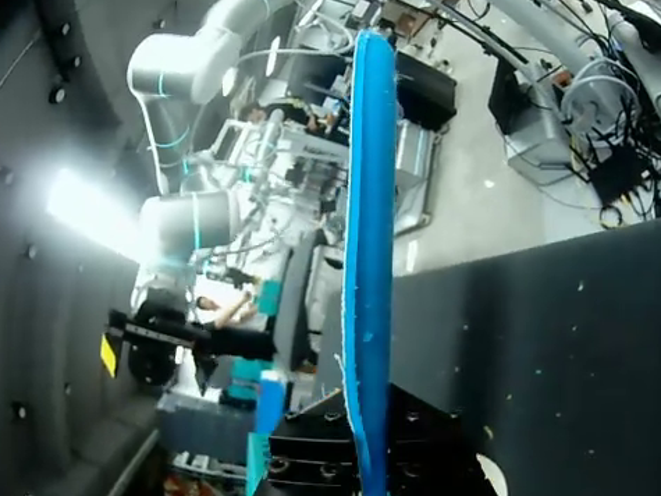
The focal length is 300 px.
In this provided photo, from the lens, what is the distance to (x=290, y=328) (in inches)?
58.36

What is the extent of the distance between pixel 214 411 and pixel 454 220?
1913mm

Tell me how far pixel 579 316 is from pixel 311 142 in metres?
2.17

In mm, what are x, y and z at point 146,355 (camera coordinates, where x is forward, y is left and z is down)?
(292, 230, 121)

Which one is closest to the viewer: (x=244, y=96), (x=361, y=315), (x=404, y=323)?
(x=361, y=315)

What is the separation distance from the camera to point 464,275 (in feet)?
0.92

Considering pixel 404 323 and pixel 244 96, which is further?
pixel 244 96

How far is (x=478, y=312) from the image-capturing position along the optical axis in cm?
24.3

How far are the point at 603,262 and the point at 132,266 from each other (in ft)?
14.46

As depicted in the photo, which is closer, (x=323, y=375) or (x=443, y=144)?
(x=323, y=375)

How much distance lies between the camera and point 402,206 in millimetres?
2096

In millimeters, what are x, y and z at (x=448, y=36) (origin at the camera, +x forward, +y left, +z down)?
(2242, -1073, -2195)

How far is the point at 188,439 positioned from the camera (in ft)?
4.97

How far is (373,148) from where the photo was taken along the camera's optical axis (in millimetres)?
69

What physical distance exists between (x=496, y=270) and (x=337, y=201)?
322.5 centimetres

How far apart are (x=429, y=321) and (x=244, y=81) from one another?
5113 mm

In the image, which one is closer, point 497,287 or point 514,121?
point 497,287

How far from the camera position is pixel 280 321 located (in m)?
2.07

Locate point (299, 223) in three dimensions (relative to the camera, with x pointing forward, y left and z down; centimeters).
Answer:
(424.9, 44.5, -35.5)

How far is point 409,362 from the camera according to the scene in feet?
1.08

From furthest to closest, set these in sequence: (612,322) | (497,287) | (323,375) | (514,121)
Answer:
(514,121) → (323,375) → (497,287) → (612,322)

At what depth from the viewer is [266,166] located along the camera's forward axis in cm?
187.4

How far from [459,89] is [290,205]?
9.436 ft
